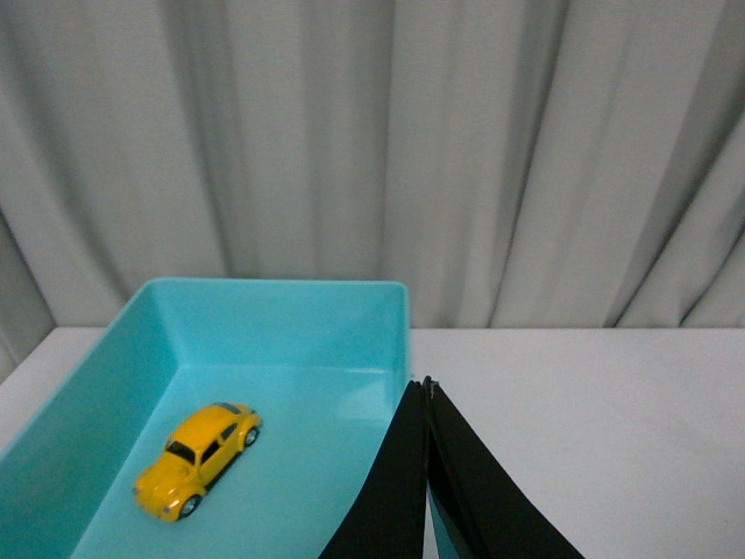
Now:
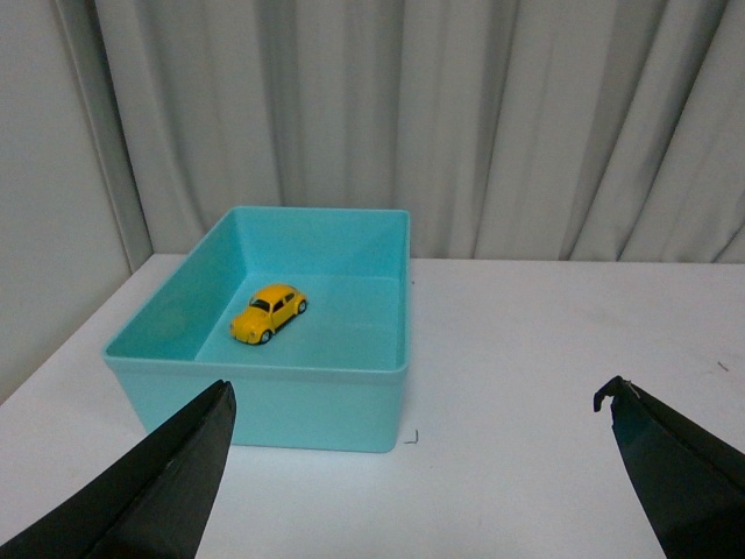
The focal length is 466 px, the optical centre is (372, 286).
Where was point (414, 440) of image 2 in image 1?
hidden
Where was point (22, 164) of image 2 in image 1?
out of view
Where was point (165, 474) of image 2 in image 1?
on the gripper
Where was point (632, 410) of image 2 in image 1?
on the gripper
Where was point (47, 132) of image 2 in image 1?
out of view
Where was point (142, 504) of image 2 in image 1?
on the gripper
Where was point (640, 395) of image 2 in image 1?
on the gripper
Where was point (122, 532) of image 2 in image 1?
on the gripper
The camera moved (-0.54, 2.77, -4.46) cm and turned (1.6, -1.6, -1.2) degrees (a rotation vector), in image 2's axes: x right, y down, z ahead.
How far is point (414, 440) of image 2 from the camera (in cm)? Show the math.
Same point in image 1: hidden, so can't triangulate
Depth ≈ 40.7 cm
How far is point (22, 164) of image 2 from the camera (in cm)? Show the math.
Same point in image 1: out of view, so can't triangulate
Depth ≈ 47.3 cm
